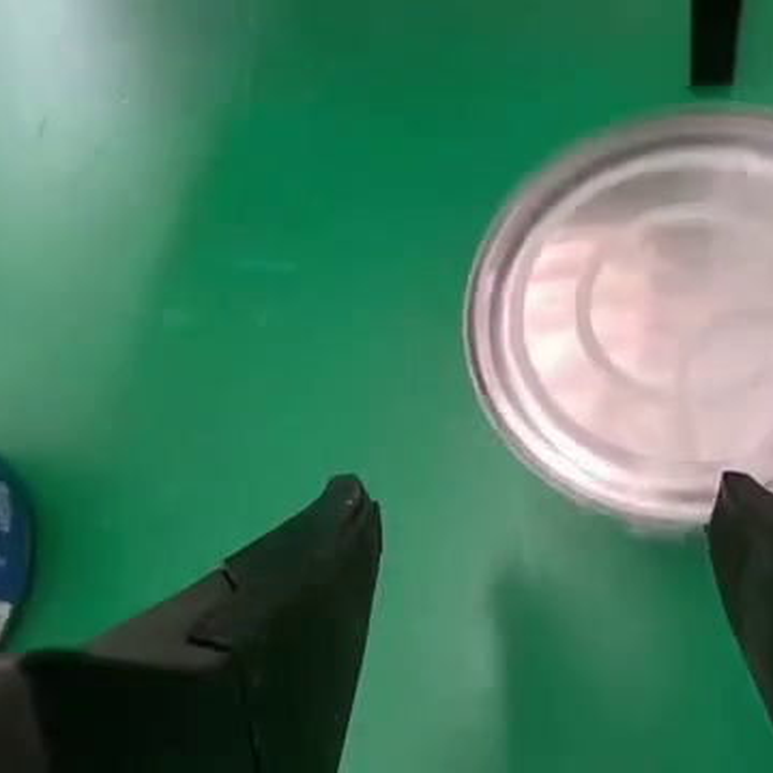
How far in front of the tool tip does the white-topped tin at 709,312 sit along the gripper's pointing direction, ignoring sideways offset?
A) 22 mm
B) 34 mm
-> B)
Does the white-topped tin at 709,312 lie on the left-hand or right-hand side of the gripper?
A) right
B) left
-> A)
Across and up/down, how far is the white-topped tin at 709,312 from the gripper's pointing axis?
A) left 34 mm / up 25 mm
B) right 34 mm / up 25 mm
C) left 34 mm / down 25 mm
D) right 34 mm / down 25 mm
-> B)
